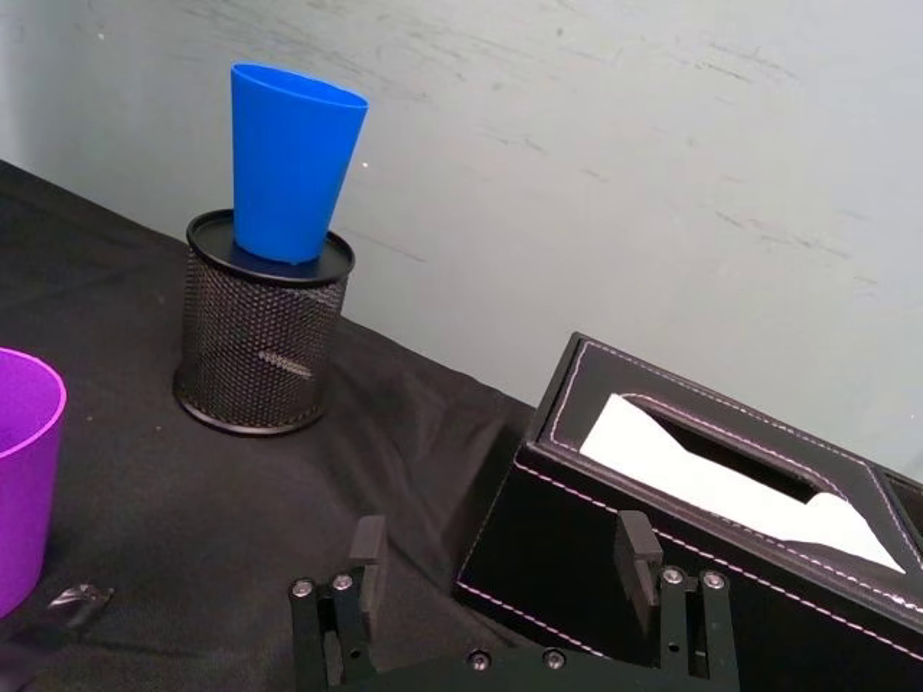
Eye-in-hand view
**Question:** Set the gripper width for the blue cup at pixel x=296, y=121: how wide is it in centimetres? Round it.
**Answer:** 5

**Question:** Pick the nearer of the blue cup at pixel x=296, y=121 and the purple cup at pixel x=33, y=395.
**Answer:** purple cup

**Question:** Figure out the length of the blue cup at pixel x=296, y=121. In centimetres, please. Round it.
**Answer:** 10

